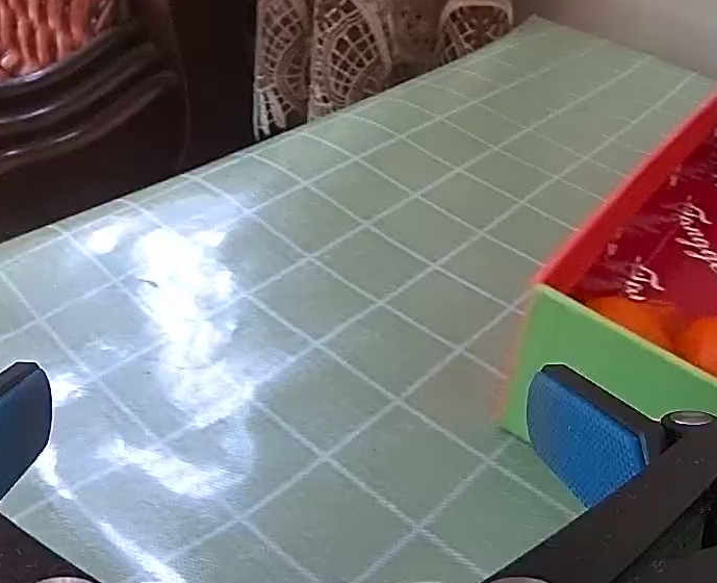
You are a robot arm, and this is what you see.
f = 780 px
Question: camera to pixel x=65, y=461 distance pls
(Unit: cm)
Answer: About 21.6cm.

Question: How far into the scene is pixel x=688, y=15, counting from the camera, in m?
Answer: About 0.538m.

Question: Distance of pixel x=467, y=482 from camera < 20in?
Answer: Yep.

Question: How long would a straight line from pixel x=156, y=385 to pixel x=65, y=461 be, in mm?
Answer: About 42mm.

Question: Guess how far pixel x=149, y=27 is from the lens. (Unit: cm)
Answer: About 66.8cm.

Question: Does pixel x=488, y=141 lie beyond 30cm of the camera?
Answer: Yep.

